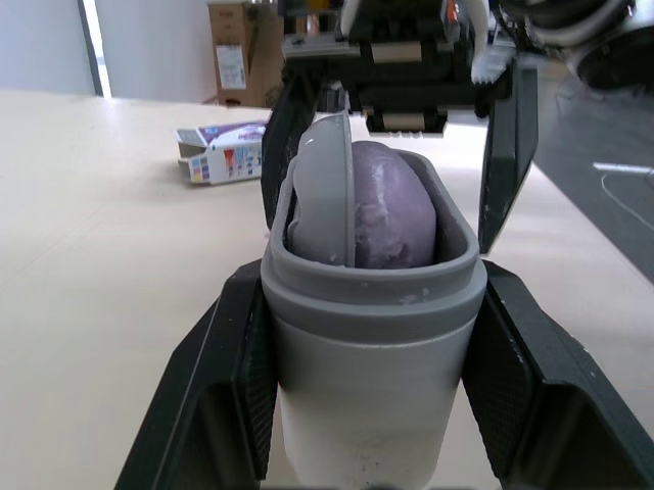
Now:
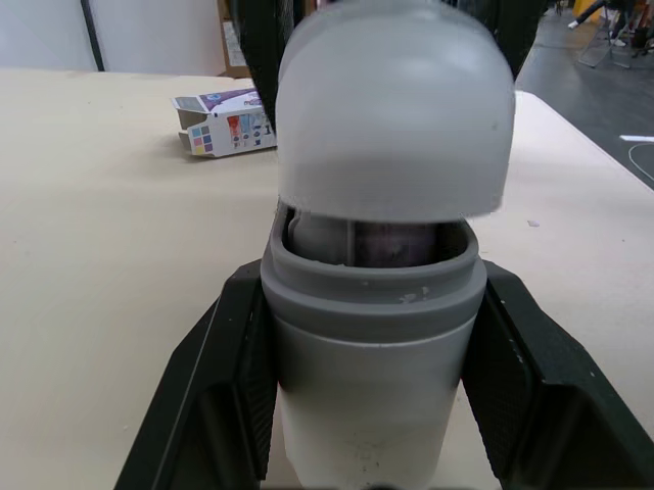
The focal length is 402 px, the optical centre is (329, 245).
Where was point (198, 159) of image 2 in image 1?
[196, 186]
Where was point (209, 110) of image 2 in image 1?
[208, 143]
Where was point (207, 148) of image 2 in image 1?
[205, 177]
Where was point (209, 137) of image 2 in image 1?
[207, 167]
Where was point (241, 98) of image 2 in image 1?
[236, 132]
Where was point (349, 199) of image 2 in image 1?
moved
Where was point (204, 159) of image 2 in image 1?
[202, 186]
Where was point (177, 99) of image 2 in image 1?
[178, 131]
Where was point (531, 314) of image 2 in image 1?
on the gripper
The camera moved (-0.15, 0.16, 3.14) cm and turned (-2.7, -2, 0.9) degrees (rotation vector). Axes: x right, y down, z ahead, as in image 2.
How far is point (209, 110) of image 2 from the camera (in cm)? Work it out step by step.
In image 1: (208, 143)
Lens distortion: small
With the camera's turn undone = (208, 143) rotated by (2.7, 2, -0.9) degrees = (220, 126)
Parallax in y = 126 - 110 = 16 px
Pixels from centre = 126 - 245 = -119 px
Depth = (focal length * move down - pixels from centre * move ahead) / parallax = (402 * 0.16 - (-119) * 3.14) / 16 = (64.32 - (-373.66)) / 16 = 437.98 / 16 = 27.4 cm
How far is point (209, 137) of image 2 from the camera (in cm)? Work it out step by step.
In image 1: (207, 167)
Lens distortion: small
With the camera's turn undone = (207, 167) rotated by (2.7, 2, -0.9) degrees = (220, 150)
Parallax in y = 150 - 137 = 13 px
Pixels from centre = 150 - 245 = -95 px
Depth = (focal length * move down - pixels from centre * move ahead) / parallax = (402 * 0.16 - (-95) * 3.14) / 13 = (64.32 - (-298.3)) / 13 = 362.62 / 13 = 27.9 cm
